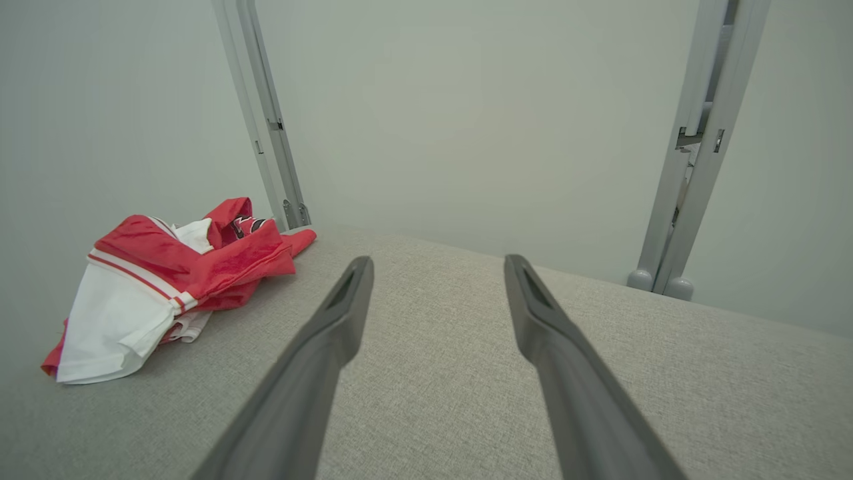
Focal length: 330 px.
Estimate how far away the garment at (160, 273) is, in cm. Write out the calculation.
True size: about 14.5 cm
Opposite edges: (125, 220), (199, 332)
Apparent size = sqrt((199 - 125)^2 + (332 - 220)^2) = 134 px
Distance = focal length * true size / apparent size = 330 * 14.5 / 134 = 35.7 cm
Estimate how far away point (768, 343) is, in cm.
28.3
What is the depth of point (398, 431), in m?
0.228
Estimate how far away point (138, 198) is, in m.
0.674
